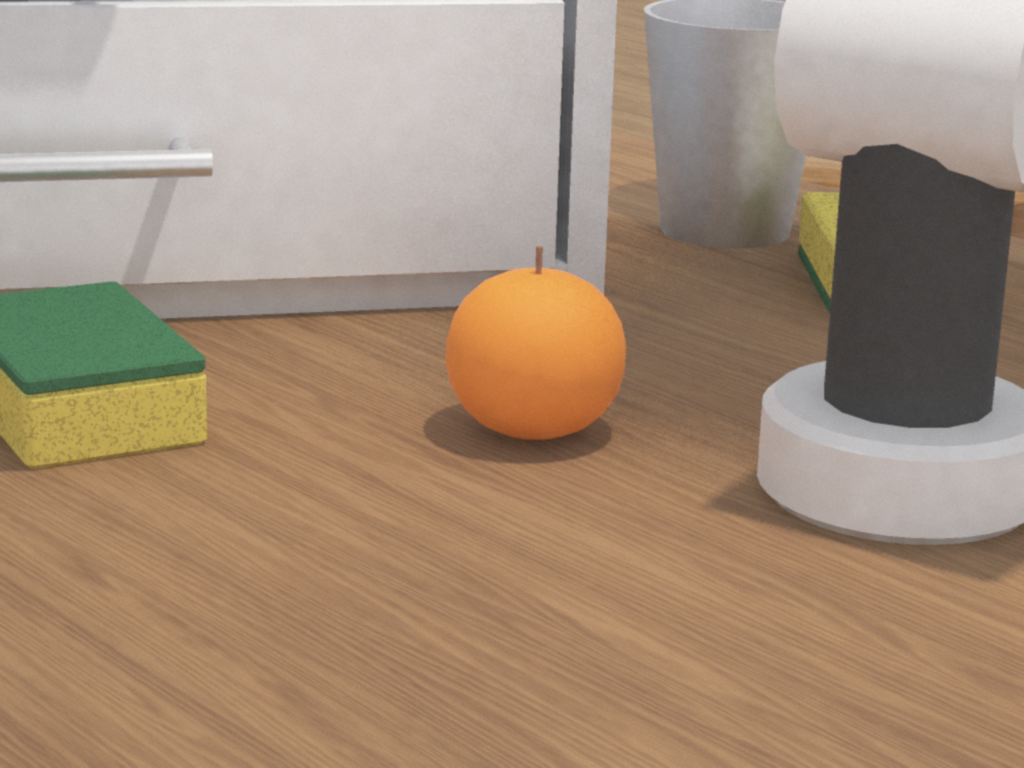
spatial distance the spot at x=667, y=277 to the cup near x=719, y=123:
8cm.
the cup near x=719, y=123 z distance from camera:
105cm.
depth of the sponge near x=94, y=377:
78cm.
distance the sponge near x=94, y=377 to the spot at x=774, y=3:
47cm.
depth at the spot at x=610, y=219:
112cm.
